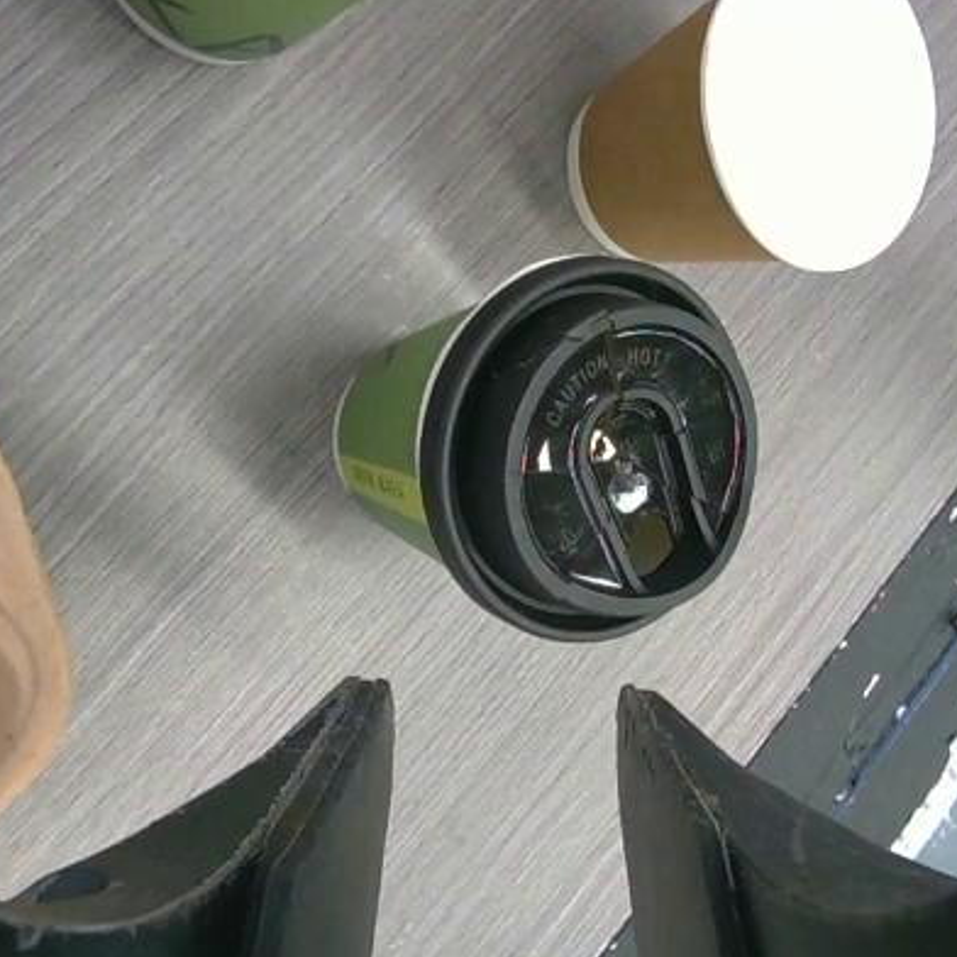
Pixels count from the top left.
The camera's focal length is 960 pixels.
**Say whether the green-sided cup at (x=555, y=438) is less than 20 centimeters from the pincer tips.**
yes

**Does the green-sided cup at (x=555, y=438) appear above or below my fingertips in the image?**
above

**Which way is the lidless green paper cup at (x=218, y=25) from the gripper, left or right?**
left

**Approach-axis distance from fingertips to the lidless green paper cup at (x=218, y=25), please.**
approximately 0.170 meters

